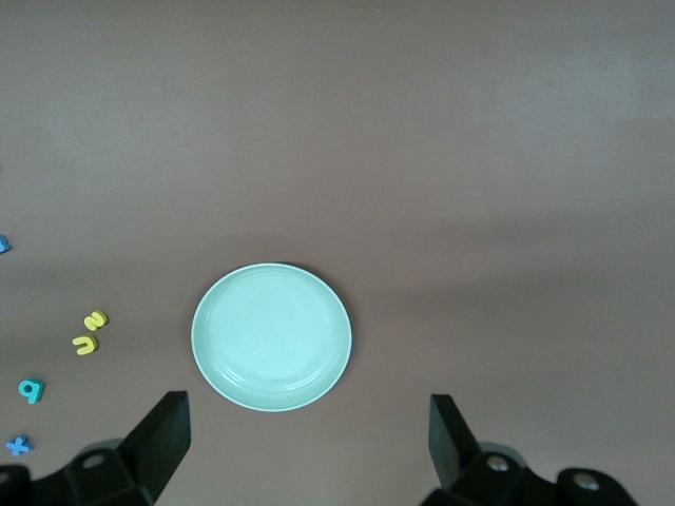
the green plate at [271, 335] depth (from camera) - 53.0 centimeters
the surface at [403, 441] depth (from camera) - 57.5 centimeters
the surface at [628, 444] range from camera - 58.4 centimeters
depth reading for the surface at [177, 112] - 47.0 centimeters
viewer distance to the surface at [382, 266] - 51.7 centimeters
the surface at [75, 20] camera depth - 44.7 centimeters
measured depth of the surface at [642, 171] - 49.9 centimeters
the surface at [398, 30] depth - 45.7 centimeters
